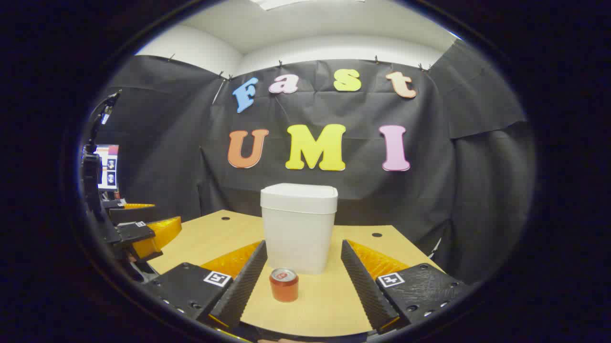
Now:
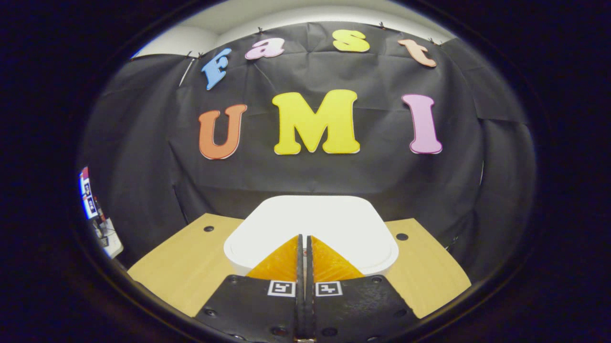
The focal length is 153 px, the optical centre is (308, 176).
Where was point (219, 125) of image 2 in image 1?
[246, 142]
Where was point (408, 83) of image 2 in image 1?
[388, 115]
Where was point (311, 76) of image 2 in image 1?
[316, 113]
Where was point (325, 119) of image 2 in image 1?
[322, 145]
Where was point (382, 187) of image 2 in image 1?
[360, 195]
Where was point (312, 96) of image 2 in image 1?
[314, 128]
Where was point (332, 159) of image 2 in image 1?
[325, 174]
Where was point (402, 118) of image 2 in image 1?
[379, 145]
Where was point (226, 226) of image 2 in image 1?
[241, 218]
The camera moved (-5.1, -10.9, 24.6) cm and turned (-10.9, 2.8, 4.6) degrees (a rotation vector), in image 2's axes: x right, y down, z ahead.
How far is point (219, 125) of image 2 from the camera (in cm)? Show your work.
In image 1: (246, 142)
Lens distortion: too large to triangulate
Depth: about 63.3 cm
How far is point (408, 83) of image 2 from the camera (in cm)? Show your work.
In image 1: (388, 115)
Lens distortion: too large to triangulate
Depth: about 45.3 cm
